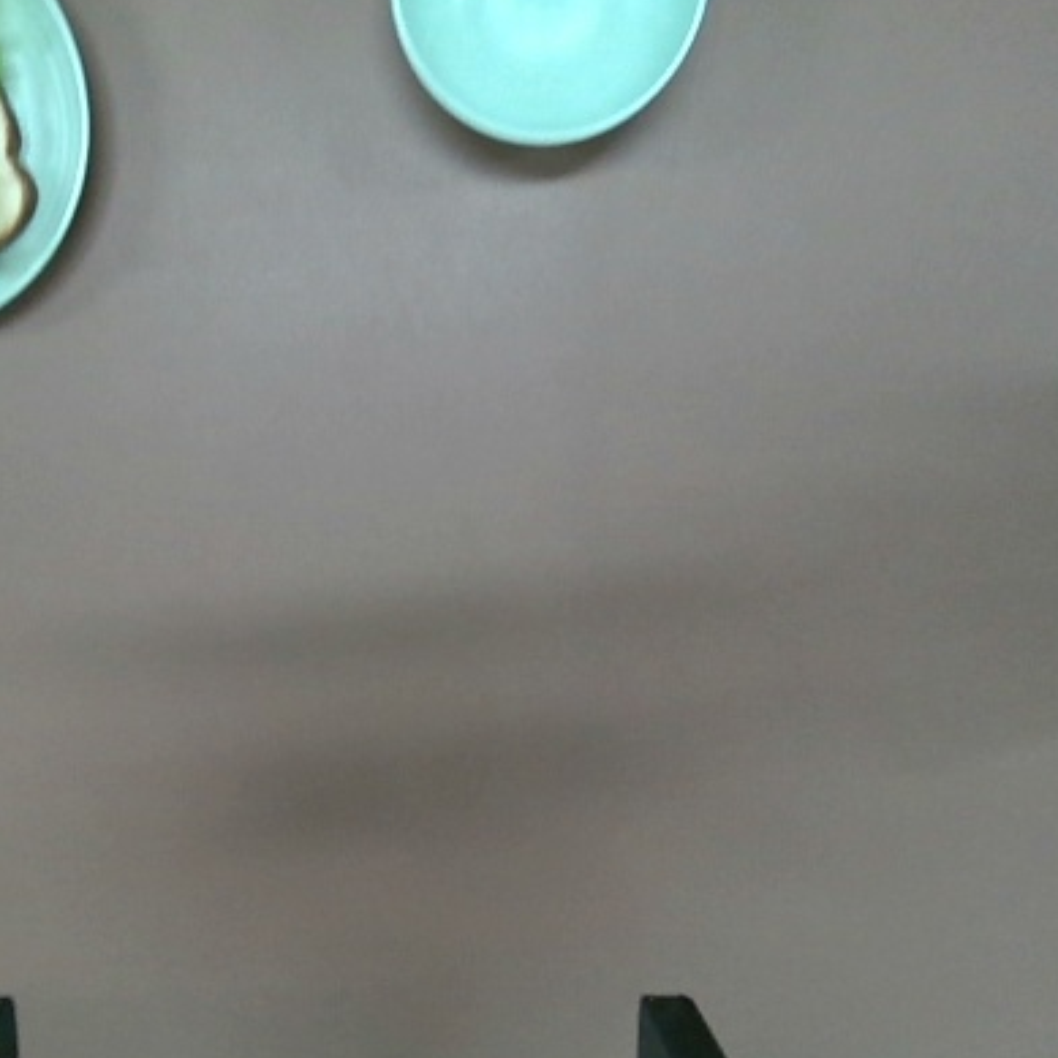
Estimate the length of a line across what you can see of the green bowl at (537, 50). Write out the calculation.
Real size ≈ 12.3 cm
Opposite edges: (403, 51), (686, 51)
Size in pixels = 686 − 403 = 283 px
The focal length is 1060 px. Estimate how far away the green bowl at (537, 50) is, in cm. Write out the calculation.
Distance = focal length × real size ÷ size in pixels = 1060 × 12.3 ÷ 283 = 46.1 cm
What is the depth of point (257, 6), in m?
0.50
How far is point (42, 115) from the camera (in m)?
0.51
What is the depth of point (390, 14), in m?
0.50
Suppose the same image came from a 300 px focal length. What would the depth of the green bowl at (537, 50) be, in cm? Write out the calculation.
Distance = focal length × real size ÷ size in pixels = 300 × 12.3 ÷ 283 = 13.0 cm
